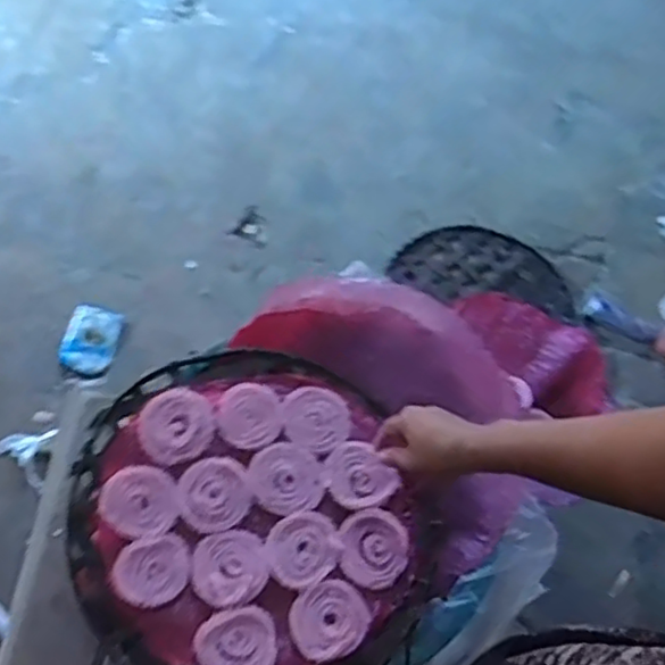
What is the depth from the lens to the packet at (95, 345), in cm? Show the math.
Opposite edges: (105, 308), (78, 376)
Physical size across the view ≈ 14.5 cm
Apparent size = sqrt((105 - 78)^2 + (376 - 308)^2) = 73 px
Focal length ≈ 730 px
Depth = focal length * physical size / apparent size = 730 * 14.5 / 73 = 145.0 cm
